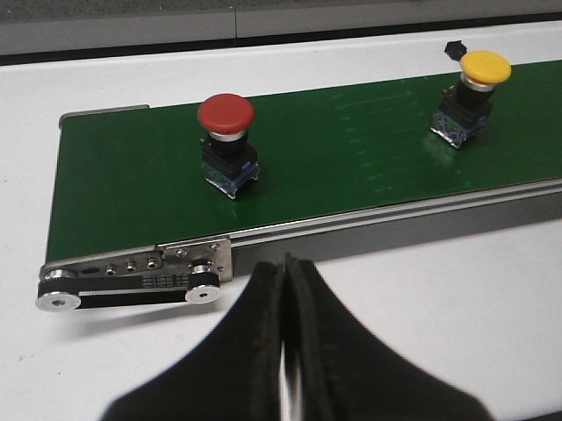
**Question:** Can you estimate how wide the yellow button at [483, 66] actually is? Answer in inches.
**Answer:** 1.4 inches

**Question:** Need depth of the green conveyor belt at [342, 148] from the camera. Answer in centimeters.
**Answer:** 37.8 centimeters

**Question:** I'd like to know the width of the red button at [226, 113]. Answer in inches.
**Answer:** 1.5 inches

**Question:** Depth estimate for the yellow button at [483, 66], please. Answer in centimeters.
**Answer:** 33.0 centimeters

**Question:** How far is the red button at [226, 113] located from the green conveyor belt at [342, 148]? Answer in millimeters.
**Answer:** 129 millimeters

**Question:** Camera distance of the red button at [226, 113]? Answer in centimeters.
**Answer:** 28.8 centimeters

